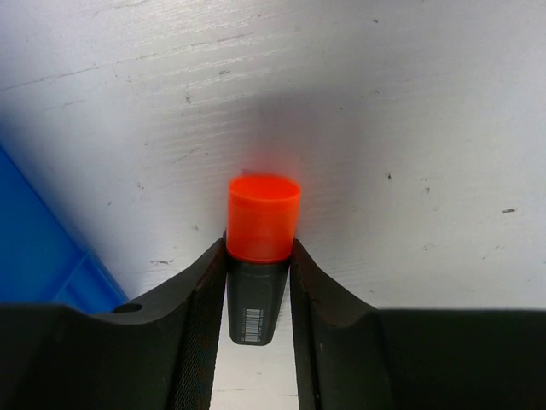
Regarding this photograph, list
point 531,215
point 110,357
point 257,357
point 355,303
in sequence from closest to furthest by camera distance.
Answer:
1. point 110,357
2. point 355,303
3. point 531,215
4. point 257,357

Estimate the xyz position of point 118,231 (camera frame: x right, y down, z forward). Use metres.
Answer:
(-0.069, 0.009, 0.149)

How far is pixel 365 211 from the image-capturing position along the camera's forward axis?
0.134m

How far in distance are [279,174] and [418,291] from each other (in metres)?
0.095

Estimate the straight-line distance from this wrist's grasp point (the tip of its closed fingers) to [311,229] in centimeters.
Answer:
2.5

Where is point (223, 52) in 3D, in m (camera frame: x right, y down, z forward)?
(-0.015, -0.047, 0.099)

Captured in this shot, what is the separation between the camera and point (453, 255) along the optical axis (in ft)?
0.480

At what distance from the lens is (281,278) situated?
0.137m

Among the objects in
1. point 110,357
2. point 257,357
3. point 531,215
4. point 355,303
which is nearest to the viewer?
point 110,357

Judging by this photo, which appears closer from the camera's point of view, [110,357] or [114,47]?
[110,357]

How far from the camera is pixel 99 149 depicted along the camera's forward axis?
12.2 centimetres

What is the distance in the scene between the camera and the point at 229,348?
0.684 ft

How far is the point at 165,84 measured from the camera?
10.6cm

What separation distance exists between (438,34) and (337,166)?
0.164 ft

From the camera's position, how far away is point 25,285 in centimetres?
11.8

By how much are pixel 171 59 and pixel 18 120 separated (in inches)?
2.47

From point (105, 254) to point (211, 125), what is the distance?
3.53 inches

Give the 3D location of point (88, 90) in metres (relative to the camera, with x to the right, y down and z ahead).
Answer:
(-0.061, -0.039, 0.109)

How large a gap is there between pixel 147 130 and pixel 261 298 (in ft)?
0.262

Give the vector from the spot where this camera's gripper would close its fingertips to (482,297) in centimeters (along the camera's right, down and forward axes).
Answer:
(10.9, 2.7, 1.4)

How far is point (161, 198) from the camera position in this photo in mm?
136

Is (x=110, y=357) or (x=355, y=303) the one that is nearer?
(x=110, y=357)

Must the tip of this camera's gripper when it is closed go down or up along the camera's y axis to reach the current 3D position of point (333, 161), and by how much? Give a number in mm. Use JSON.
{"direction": "up", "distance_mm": 34}

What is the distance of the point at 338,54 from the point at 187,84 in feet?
0.156

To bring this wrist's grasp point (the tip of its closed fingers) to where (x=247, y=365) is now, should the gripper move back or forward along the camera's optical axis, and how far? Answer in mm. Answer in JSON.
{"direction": "forward", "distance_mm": 70}

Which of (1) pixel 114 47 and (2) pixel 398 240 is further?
(2) pixel 398 240

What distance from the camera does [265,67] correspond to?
0.332ft
